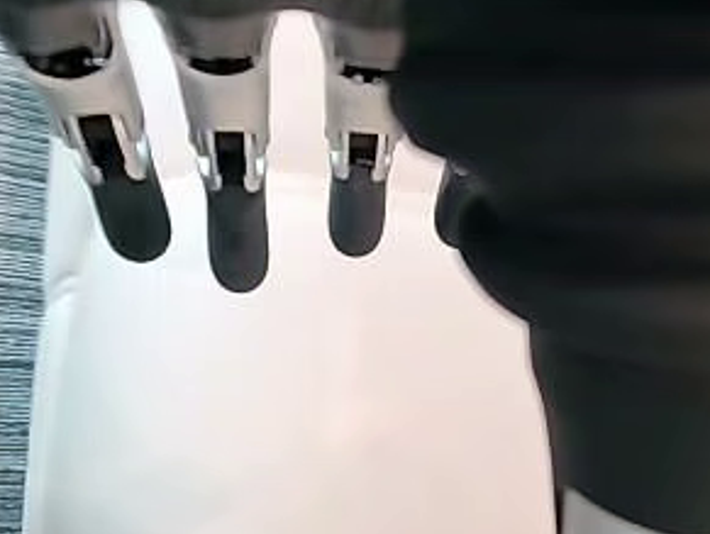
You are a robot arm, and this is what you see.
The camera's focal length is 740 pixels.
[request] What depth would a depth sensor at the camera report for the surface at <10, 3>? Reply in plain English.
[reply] The camera is separated from the surface at <10, 3> by 8.4 cm.
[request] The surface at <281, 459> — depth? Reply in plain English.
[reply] The depth of the surface at <281, 459> is 24.0 cm.
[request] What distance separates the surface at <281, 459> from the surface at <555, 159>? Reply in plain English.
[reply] The surface at <555, 159> lies at a distance from the surface at <281, 459> of about 19.9 cm.
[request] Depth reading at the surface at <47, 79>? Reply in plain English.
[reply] The estimated depth of the surface at <47, 79> from the camera is 11.7 cm.
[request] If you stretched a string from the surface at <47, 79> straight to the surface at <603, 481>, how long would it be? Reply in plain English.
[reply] As the crow flies, the surface at <47, 79> to the surface at <603, 481> is 9.7 cm.
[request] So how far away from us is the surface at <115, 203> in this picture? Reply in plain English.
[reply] The image puts the surface at <115, 203> at a depth of 15.0 cm.
